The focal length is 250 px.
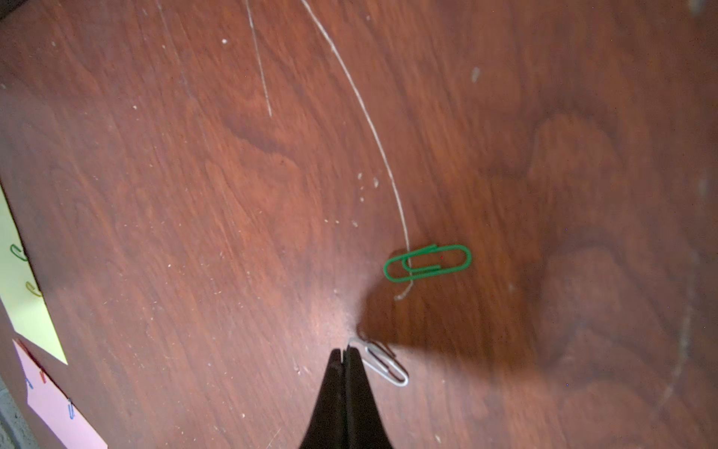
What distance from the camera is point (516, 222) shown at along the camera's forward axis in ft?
0.23

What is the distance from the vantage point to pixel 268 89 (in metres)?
0.09

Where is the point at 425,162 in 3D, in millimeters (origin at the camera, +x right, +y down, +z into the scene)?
(24, -16, 76)

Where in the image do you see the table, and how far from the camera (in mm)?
[193,195], 122 mm

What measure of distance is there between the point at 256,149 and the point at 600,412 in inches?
5.41

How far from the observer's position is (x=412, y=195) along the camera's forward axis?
79 millimetres

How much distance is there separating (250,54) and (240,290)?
3.79 inches

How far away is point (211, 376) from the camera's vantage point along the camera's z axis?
0.16 m

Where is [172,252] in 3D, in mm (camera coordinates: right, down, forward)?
(-97, 16, 141)

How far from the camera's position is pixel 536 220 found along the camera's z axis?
0.224 ft

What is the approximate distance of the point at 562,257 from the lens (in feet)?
0.22

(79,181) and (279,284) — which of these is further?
(79,181)

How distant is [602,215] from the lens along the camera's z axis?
62 millimetres

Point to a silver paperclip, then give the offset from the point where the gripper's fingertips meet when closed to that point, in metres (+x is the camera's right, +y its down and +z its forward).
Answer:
(383, 364), offset (0.014, 0.003, 0.005)

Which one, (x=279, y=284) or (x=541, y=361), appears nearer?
(x=541, y=361)

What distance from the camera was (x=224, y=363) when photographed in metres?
0.15

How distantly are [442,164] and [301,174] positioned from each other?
0.05 meters

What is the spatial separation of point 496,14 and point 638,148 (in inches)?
1.71
